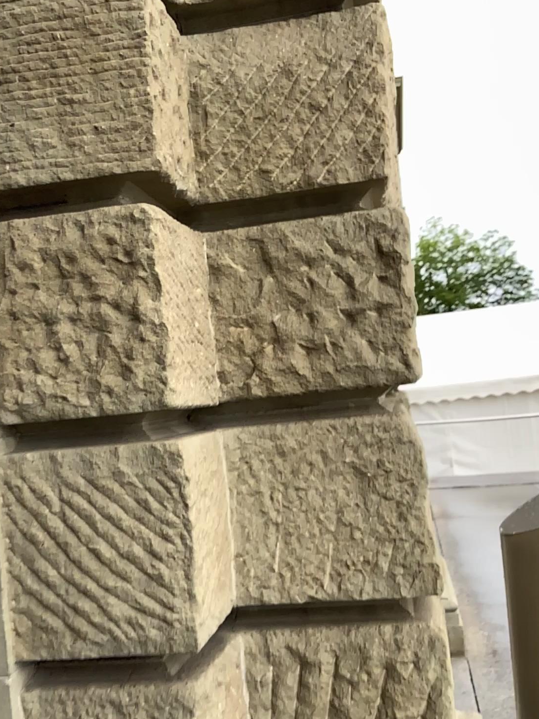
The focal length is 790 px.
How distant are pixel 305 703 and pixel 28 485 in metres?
0.87

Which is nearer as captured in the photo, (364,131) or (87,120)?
(87,120)

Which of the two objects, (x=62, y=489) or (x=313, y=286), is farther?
(x=313, y=286)

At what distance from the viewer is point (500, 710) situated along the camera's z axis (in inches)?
141

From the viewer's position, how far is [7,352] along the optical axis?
1703 mm

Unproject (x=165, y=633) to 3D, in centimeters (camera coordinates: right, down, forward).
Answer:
(-22, 57, 162)

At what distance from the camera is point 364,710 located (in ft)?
6.22

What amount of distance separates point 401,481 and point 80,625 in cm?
81

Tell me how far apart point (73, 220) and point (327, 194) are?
2.20 ft

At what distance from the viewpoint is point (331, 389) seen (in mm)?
1946

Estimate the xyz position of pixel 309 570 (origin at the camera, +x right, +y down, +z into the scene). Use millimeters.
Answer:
(99, 522, 1943)

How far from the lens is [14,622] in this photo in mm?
1678

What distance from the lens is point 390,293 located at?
1924mm

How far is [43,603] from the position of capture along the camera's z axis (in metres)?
1.67

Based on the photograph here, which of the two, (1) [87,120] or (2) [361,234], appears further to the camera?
(2) [361,234]

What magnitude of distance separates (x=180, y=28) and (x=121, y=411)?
108 cm

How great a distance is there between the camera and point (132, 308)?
167 centimetres

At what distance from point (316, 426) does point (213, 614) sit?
0.52m

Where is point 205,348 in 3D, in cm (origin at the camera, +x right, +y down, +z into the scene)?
(-16, -3, 194)

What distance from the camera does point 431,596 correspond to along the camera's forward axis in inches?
74.7

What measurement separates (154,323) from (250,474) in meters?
0.53
